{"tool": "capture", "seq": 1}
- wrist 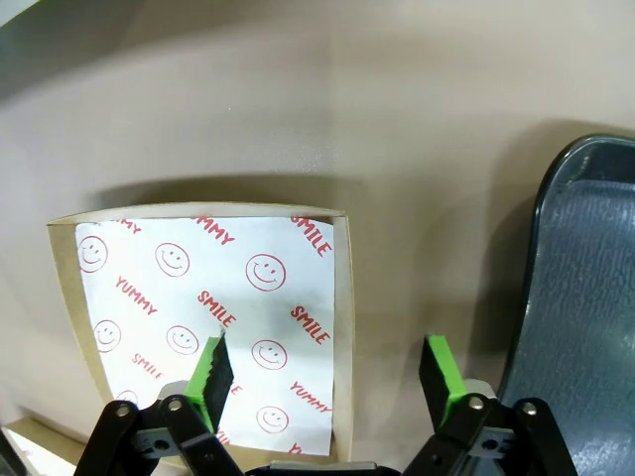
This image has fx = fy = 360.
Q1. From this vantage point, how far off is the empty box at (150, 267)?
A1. 162 millimetres

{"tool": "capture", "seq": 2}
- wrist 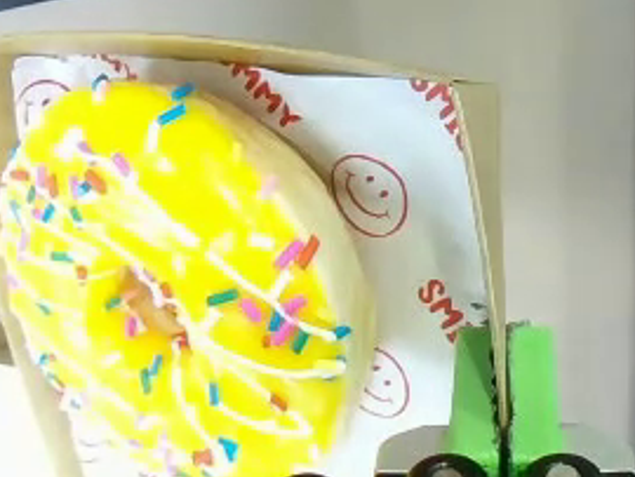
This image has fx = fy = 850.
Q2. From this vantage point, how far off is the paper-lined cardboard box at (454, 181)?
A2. 146 millimetres

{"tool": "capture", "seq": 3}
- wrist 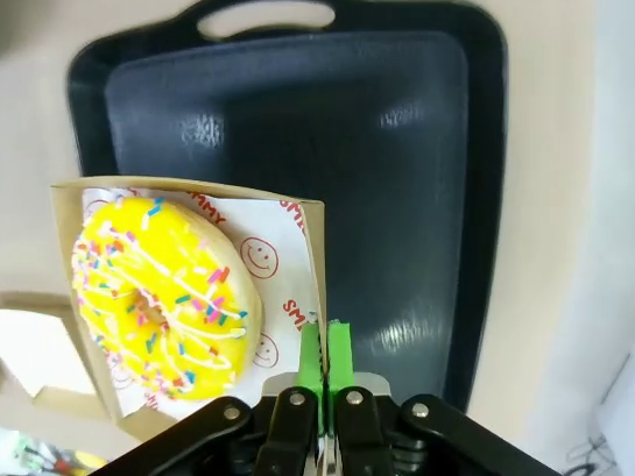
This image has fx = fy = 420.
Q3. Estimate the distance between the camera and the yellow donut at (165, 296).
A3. 145 millimetres

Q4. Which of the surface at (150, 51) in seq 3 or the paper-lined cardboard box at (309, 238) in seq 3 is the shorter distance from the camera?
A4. the paper-lined cardboard box at (309, 238) in seq 3

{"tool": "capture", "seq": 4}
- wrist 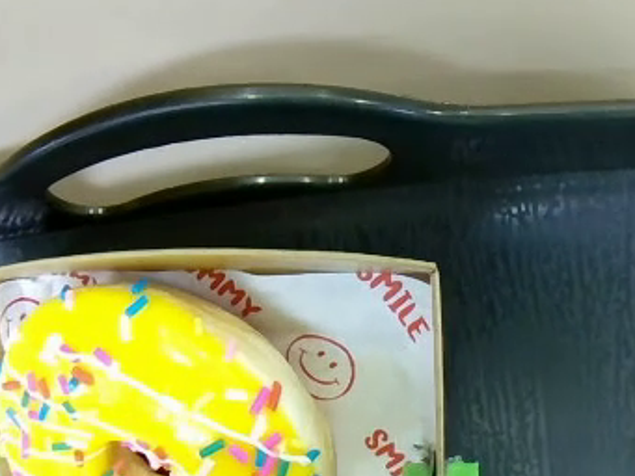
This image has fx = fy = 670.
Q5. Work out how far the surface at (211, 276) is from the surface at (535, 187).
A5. 82 millimetres

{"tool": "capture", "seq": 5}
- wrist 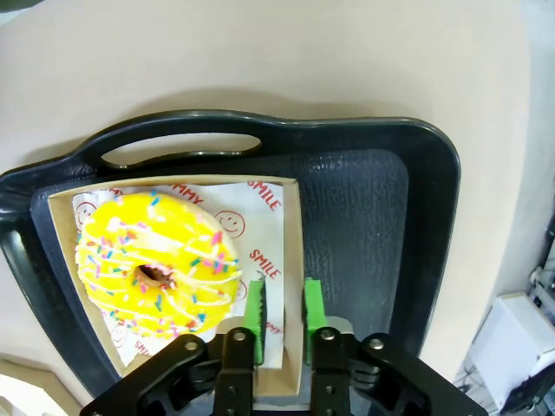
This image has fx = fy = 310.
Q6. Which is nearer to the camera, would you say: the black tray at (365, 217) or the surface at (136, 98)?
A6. the surface at (136, 98)

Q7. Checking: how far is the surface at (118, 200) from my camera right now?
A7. 133 millimetres

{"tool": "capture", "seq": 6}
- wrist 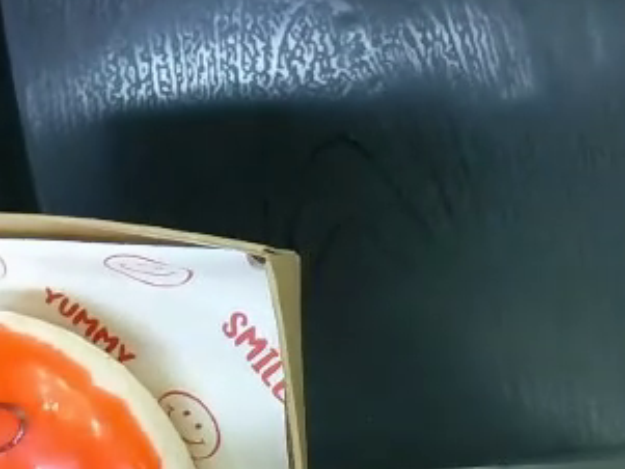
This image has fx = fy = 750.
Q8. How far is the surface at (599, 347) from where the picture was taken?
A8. 274 millimetres

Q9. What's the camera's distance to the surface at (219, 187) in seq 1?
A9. 146 millimetres

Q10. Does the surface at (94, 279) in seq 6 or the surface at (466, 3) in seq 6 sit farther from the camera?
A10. the surface at (466, 3) in seq 6

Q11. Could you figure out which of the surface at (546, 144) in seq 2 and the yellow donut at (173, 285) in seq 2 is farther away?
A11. the surface at (546, 144) in seq 2

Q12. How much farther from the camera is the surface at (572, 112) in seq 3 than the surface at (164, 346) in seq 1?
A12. 76 millimetres

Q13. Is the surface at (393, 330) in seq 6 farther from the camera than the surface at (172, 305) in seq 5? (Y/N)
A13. Y

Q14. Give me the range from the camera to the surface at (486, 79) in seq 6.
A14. 250 millimetres

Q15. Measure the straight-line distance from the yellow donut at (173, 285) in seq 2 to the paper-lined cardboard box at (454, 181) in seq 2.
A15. 56 millimetres

